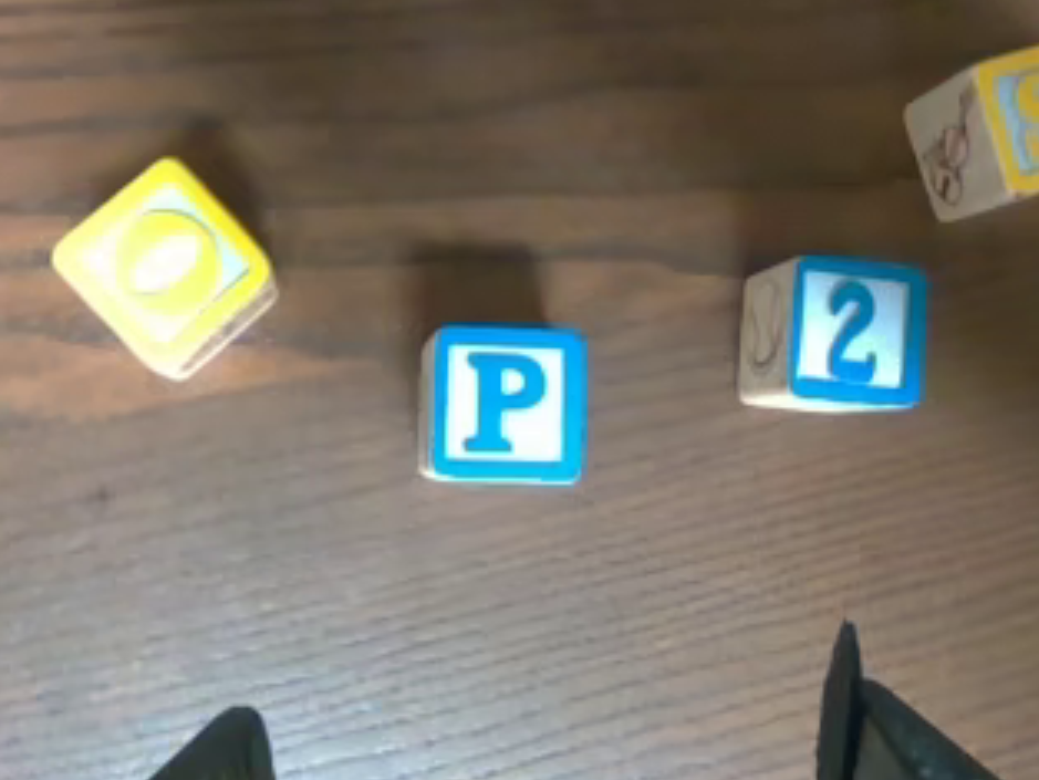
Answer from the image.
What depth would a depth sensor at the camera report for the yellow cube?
19.9 cm
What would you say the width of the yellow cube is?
3.4 cm
